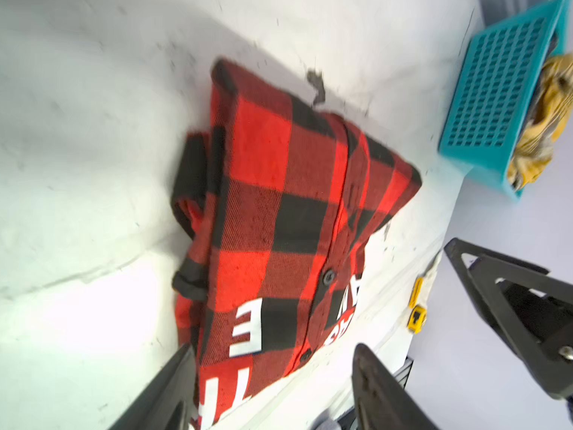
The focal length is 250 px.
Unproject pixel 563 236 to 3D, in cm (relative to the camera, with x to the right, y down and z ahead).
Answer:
(60.1, 4.4, 57.0)

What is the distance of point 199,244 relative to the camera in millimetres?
145

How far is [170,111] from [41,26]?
0.197ft

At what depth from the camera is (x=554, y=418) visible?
54.6cm

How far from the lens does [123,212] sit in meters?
0.146

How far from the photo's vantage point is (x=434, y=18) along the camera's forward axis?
1.114ft

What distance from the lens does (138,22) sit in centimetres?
12.9

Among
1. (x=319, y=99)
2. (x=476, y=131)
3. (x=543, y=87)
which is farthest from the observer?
(x=543, y=87)

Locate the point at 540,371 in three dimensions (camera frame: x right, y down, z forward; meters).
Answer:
(0.159, 0.092, 0.164)

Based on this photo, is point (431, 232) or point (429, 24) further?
point (431, 232)

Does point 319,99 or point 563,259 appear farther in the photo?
point 563,259

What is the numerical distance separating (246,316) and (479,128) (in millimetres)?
452

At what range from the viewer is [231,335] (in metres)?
0.166

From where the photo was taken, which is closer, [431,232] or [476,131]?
[476,131]

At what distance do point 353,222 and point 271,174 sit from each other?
95 mm

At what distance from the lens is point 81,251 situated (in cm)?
13.6

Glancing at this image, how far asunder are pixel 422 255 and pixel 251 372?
1.616ft

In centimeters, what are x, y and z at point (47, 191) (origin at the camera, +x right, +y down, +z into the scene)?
(-11.8, -1.1, 12.0)

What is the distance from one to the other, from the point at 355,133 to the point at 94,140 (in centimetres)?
16.9

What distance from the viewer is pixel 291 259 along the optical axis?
178mm

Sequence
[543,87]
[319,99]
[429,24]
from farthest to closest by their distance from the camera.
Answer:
[543,87] > [429,24] > [319,99]

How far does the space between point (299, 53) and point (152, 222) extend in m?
0.165

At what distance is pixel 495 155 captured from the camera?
389 mm
